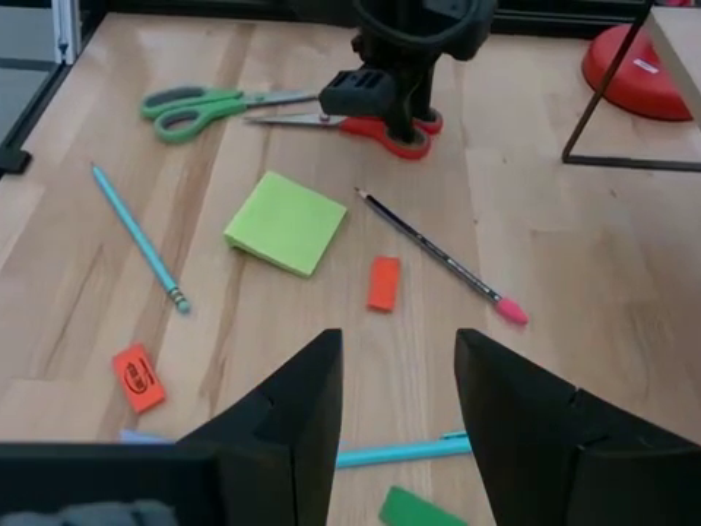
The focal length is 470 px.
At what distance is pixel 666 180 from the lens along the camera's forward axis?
17.32 inches

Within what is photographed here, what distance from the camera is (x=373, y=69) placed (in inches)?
14.52

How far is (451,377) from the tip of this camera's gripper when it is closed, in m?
0.23

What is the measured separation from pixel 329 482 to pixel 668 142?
0.53 meters

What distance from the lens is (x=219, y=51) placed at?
1.755 feet

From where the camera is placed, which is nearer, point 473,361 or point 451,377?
point 473,361

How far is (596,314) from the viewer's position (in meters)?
0.36

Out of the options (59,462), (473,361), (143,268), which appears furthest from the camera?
(143,268)

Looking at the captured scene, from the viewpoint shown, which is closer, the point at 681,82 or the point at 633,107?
the point at 681,82

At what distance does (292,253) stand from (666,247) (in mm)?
313

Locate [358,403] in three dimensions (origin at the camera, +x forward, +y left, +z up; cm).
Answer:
(31.4, -0.5, -9.4)

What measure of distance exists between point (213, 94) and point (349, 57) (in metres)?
0.16

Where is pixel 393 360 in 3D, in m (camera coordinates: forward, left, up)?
(0.332, -0.030, -0.068)

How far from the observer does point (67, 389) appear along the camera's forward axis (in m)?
0.31

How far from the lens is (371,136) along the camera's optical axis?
0.46 metres

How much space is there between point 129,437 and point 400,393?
0.578ft

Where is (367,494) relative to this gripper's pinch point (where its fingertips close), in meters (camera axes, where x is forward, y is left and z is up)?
(0.174, 0.001, -0.121)

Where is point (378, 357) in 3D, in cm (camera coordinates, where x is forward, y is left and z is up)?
(33.3, -2.0, -6.6)

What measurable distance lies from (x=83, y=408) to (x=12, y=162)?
250mm

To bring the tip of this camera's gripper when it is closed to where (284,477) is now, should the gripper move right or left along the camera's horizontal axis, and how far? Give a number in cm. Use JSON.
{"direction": "left", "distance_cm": 1.8}

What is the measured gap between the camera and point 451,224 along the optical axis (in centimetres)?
40.3

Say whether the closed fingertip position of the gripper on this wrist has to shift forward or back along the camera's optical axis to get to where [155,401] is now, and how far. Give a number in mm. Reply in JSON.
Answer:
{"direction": "forward", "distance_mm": 198}

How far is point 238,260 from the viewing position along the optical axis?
37.5 cm

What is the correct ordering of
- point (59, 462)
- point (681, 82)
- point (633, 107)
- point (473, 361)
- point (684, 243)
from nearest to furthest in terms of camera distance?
point (59, 462) → point (473, 361) → point (681, 82) → point (684, 243) → point (633, 107)

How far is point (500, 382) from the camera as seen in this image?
0.262 ft

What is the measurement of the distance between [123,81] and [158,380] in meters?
0.35

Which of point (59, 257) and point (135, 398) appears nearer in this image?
point (135, 398)
